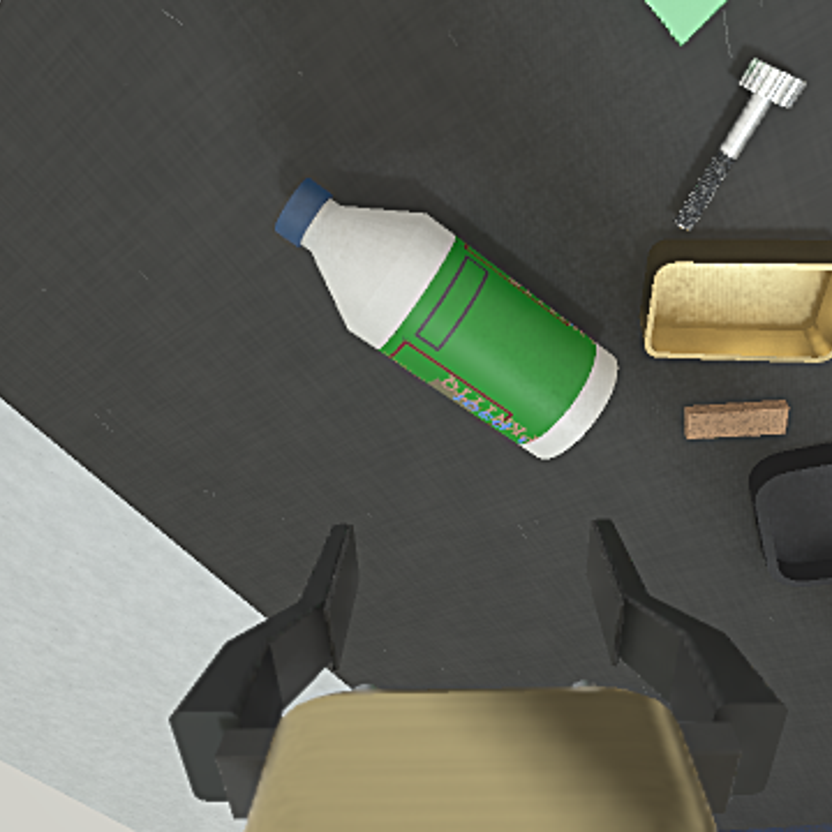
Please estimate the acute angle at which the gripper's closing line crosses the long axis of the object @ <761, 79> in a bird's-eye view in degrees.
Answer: 68
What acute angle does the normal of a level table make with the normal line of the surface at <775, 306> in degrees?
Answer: 0
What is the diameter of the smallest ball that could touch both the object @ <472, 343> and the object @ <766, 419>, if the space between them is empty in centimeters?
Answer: 6.7
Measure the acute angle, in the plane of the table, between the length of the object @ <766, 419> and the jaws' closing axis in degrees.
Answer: 10
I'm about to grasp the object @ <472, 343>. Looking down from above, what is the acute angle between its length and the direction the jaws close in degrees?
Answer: 37
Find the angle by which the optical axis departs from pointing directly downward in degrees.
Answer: 39
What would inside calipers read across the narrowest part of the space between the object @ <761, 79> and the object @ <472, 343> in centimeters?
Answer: 6.8
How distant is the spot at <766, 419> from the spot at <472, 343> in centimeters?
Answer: 18.8
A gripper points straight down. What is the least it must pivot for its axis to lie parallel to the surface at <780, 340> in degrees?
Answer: 2
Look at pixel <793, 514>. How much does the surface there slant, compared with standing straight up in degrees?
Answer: 90
